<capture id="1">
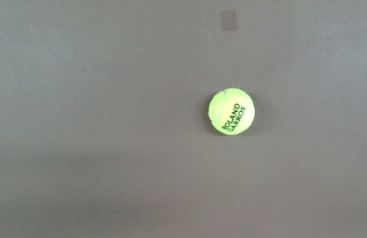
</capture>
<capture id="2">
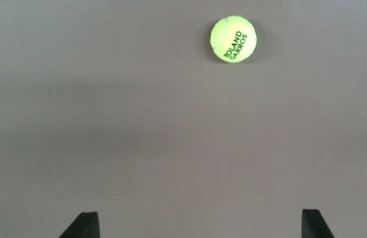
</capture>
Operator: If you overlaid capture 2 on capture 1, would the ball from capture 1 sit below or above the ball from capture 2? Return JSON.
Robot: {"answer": "below"}
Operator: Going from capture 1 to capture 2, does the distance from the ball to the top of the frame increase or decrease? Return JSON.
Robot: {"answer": "decrease"}
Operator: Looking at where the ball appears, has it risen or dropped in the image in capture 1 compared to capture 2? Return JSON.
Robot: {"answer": "dropped"}
